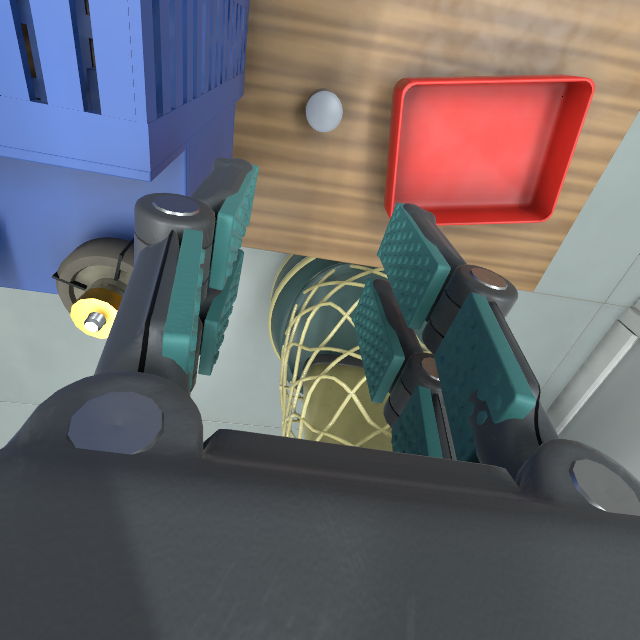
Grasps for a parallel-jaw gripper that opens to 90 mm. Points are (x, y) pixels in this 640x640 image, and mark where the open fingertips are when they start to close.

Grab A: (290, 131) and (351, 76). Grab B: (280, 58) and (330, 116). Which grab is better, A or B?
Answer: A

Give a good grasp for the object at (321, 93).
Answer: [[296, 119], [350, 97]]

